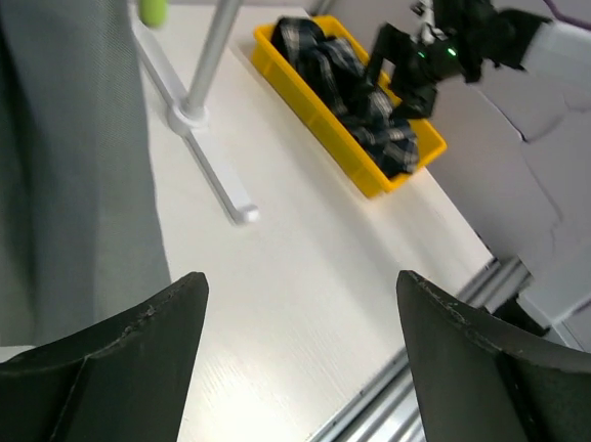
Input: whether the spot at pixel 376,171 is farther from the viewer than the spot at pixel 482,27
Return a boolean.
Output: True
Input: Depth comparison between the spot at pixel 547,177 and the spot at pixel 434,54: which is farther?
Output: The spot at pixel 547,177
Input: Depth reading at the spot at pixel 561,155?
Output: 28.4 inches
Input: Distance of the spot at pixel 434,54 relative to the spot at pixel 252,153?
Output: 11.6 inches
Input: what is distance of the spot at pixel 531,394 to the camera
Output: 2.4 inches
